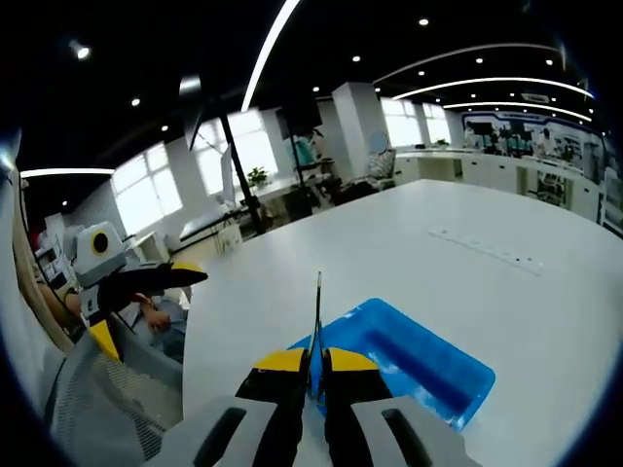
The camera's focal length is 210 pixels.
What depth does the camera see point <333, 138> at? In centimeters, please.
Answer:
410.0 cm.
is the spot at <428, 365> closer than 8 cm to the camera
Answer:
No.
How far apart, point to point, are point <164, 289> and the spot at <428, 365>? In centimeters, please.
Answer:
31.5 cm.
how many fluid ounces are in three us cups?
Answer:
three us cups is 24 us fluid ounces.
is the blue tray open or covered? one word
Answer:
open
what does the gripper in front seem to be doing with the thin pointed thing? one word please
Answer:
holding
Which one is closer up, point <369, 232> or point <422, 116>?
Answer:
Point <369, 232>.
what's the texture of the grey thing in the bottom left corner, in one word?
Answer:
mesh
